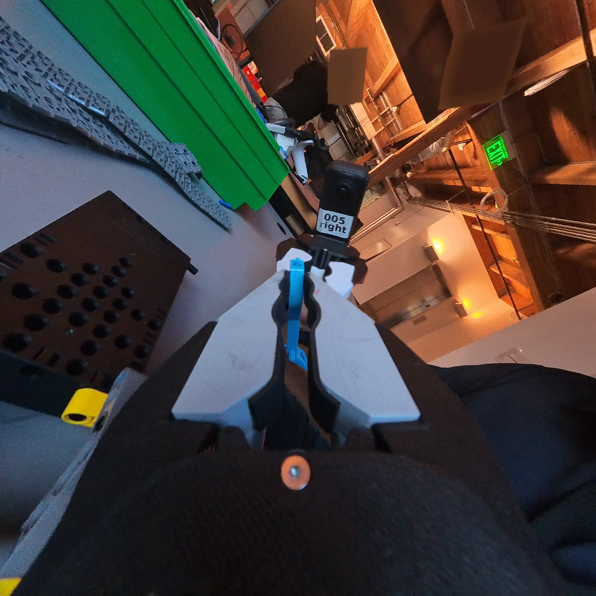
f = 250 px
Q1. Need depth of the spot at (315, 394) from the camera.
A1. 7.4 centimeters

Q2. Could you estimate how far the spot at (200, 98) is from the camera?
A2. 28.5 centimeters

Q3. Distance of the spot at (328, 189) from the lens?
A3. 26.2 centimeters

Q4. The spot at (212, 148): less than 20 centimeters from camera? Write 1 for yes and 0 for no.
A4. 0

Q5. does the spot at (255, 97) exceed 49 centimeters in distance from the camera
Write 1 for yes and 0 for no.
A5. 1

